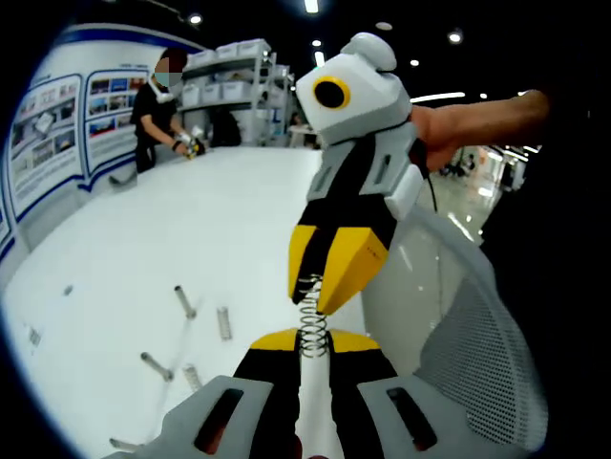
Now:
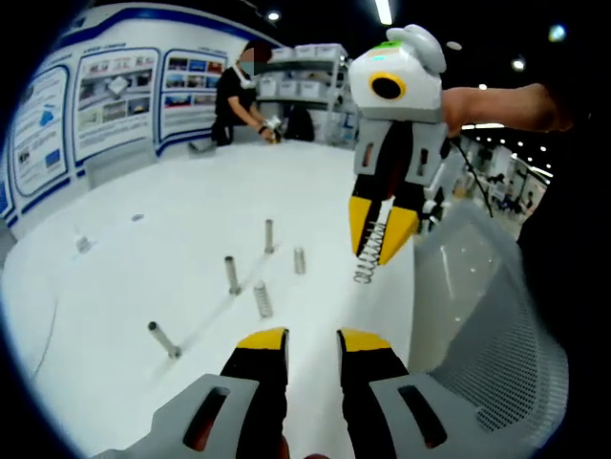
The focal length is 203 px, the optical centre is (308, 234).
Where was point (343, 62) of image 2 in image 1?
[266, 57]
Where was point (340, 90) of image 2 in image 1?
[264, 86]
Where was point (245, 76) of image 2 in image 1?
[161, 89]
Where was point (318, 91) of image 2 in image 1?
[241, 90]
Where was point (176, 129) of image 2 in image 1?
[103, 158]
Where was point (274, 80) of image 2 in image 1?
[197, 87]
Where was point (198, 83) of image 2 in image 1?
[120, 104]
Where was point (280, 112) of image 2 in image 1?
[205, 119]
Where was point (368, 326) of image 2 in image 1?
[317, 389]
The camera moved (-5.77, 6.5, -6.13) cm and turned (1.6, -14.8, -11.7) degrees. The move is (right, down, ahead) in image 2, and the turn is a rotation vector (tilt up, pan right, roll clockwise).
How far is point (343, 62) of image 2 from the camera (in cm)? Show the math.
In image 1: (266, 57)
Lens distortion: too large to triangulate
Estimated depth ≈ 196.7 cm
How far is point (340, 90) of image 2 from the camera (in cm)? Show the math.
In image 1: (264, 86)
Lens distortion: too large to triangulate
Estimated depth ≈ 228.5 cm
